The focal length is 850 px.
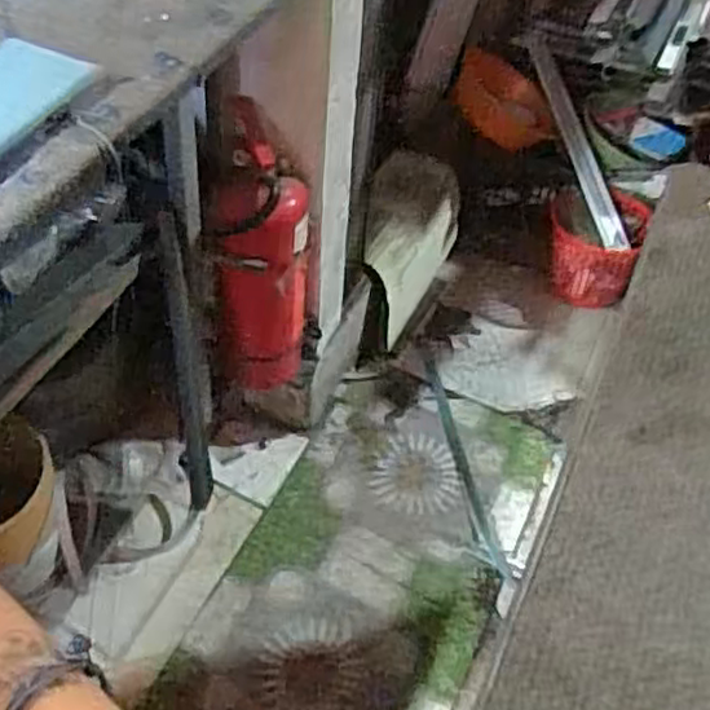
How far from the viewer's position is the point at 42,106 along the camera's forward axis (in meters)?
0.71

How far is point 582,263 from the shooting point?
174.5 cm

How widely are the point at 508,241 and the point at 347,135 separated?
0.79m

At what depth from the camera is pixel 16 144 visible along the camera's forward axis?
0.69 m

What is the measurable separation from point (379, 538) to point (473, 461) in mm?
222

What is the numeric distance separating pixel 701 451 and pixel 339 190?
2.892ft

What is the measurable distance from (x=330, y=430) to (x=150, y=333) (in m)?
0.48

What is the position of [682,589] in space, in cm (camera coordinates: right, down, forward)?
(12.6, 8.9, 37.0)

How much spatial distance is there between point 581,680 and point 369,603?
110.8 cm

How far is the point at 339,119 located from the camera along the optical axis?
110.6 centimetres

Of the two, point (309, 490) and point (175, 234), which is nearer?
point (175, 234)

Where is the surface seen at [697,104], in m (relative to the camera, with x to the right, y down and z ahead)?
(0.662, -0.499, 1.700)

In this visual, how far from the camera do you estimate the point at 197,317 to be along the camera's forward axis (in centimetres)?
128.1

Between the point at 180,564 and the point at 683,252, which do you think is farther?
the point at 180,564

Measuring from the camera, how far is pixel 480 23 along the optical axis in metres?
1.92

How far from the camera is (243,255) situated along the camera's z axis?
1.17 metres

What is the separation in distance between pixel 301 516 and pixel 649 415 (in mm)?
1145

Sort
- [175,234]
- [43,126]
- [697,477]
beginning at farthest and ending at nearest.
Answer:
[175,234] > [43,126] > [697,477]

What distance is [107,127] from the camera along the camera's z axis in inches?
28.21

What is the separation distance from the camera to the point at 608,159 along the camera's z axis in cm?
182.1

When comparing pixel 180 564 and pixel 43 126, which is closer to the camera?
pixel 43 126

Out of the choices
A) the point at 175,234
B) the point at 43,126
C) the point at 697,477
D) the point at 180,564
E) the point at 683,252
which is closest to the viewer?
the point at 697,477

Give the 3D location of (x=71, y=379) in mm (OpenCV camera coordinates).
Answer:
(-441, 35, 1286)
